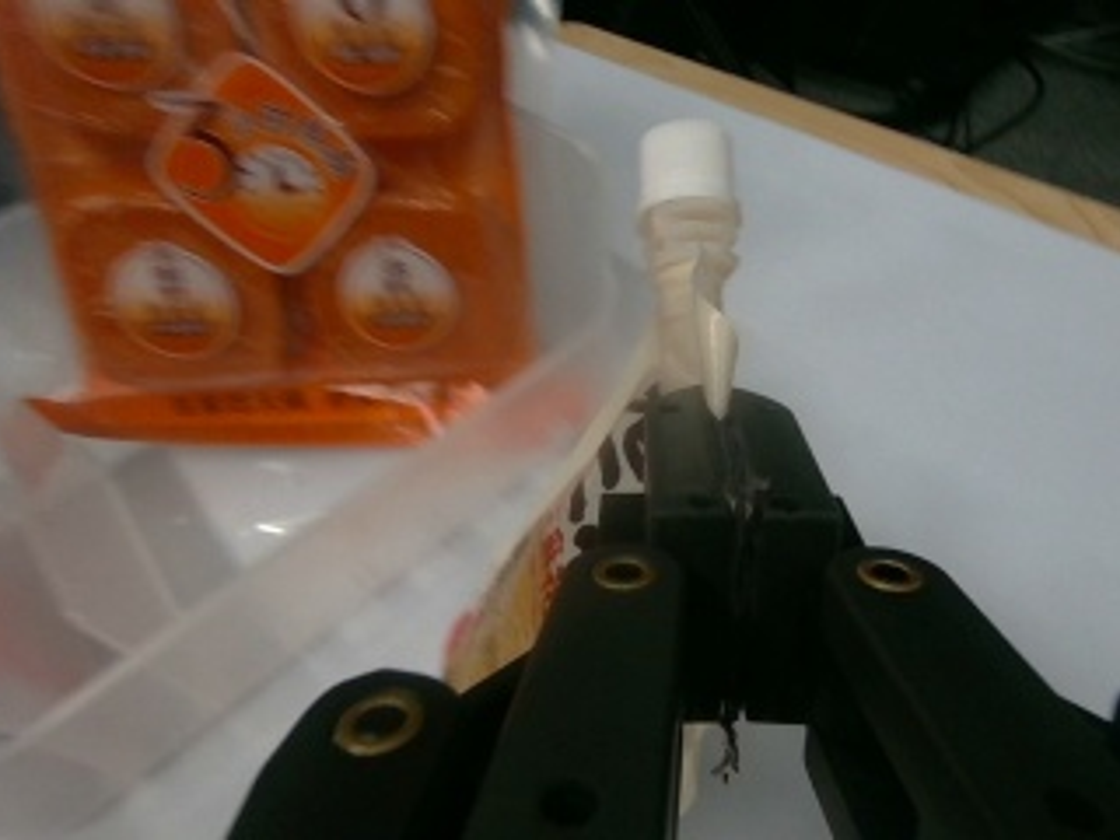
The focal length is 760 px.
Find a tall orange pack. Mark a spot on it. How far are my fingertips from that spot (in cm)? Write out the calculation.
Where the fingertips would meet: at (695, 463), depth ≈ 11.2 cm
Tall orange pack: at (267, 138), depth ≈ 21.8 cm
Ahead = object depth - fingertip depth = 21.8 - 11.2 = 10.6 cm
Right of the fingertips ≈ -11.5 cm
Down from the fingertips ≈ -8.7 cm
Total distance = sqrt(ahead^2 + right^2 + down^2) = sqrt(10.6^2 + (-11.5)^2 + (-8.7)^2) = 17.9 cm
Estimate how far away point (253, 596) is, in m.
0.190
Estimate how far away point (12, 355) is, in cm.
24.8
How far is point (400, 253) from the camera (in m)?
0.238
